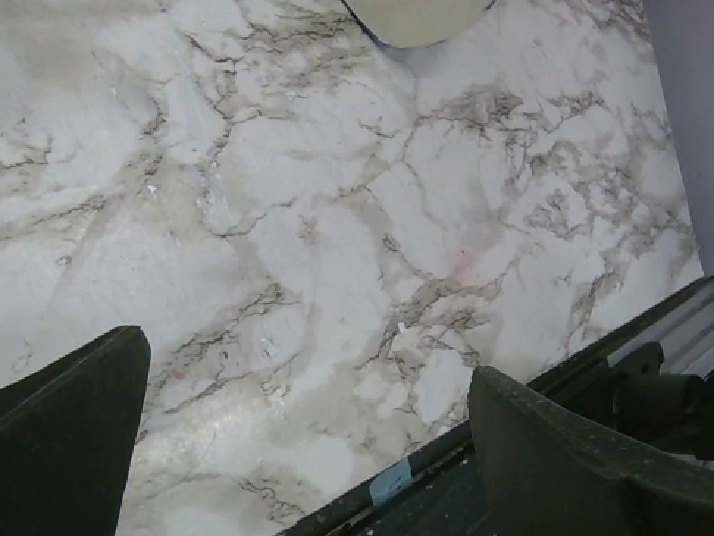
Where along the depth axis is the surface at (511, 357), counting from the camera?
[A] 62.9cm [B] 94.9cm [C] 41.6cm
C
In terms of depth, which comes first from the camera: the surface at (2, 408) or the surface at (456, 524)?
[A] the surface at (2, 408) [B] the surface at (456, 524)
A
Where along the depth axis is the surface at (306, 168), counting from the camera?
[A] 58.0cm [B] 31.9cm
B
